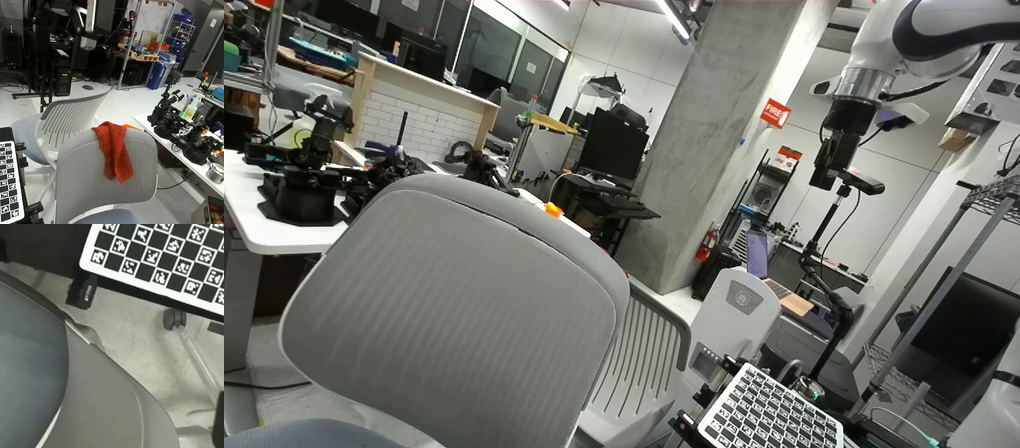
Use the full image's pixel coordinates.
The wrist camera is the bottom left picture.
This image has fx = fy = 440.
[INFO] 3D dist the spot at pixel (81, 320) to the spot at pixel (186, 230): 0.83 meters
[INFO] camera proximity the spot at pixel (106, 374) vs the spot at pixel (186, 230): the spot at pixel (186, 230)
[INFO] the spot at pixel (132, 361) observed depth: 1.44 meters
[INFO] the spot at pixel (0, 297) z distance from camera: 0.92 meters
[INFO] the spot at pixel (81, 320) camera depth: 1.40 meters
[INFO] the spot at pixel (194, 397) camera depth: 1.49 meters
